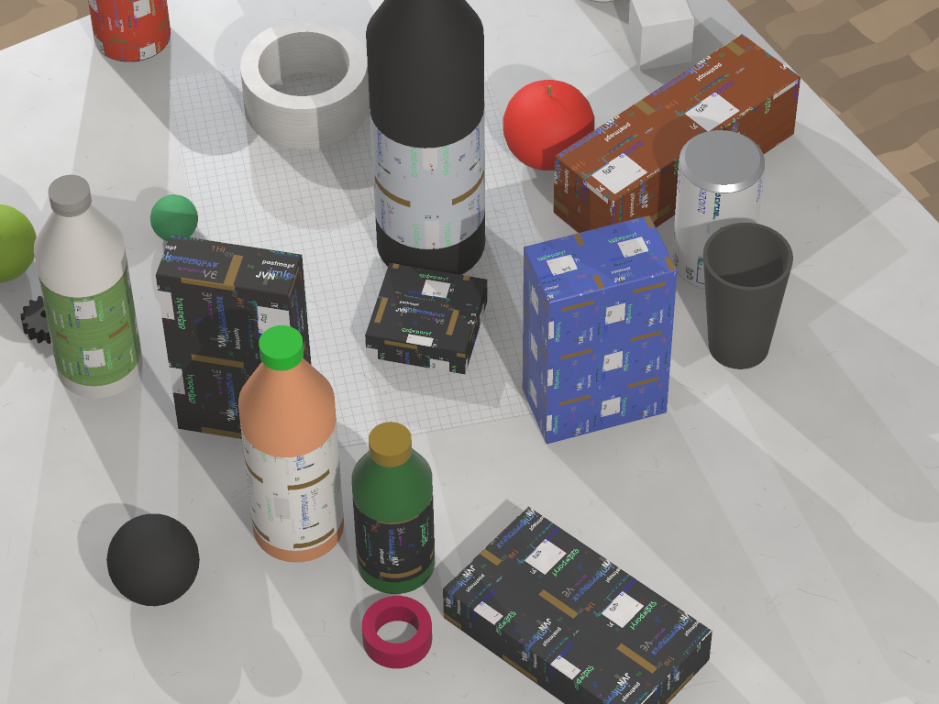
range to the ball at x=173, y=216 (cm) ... 221
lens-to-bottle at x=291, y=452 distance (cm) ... 194
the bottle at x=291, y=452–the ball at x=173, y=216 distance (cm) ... 35
